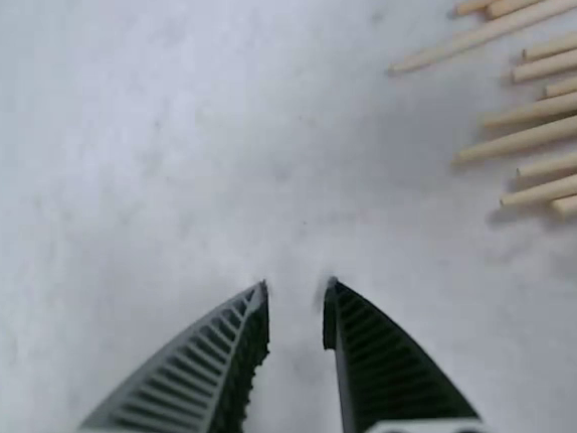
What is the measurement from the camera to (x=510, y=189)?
0.452 ft

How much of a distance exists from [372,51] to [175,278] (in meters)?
0.11

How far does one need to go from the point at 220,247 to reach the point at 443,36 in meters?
0.11

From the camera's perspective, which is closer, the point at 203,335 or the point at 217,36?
the point at 203,335

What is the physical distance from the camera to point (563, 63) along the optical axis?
0.453 feet

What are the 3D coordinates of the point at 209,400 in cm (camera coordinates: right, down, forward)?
(-1.6, 3.7, 9.2)

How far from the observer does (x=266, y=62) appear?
0.568ft

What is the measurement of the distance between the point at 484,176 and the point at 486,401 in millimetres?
66

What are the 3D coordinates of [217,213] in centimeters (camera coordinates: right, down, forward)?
(-2.6, -0.1, 16.8)

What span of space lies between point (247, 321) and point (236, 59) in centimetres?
10.7

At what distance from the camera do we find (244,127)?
171mm

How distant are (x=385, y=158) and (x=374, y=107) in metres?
0.02

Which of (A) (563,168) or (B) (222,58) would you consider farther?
(B) (222,58)

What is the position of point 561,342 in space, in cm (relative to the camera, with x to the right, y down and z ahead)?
(7.6, 3.5, 12.7)

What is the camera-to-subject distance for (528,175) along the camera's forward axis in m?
0.14

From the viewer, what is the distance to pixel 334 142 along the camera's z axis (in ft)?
0.52

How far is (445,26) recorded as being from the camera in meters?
0.15

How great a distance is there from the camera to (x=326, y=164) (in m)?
0.16

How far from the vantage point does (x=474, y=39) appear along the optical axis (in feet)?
0.48

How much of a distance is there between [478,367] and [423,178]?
58 millimetres

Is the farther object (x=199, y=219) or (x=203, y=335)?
(x=199, y=219)
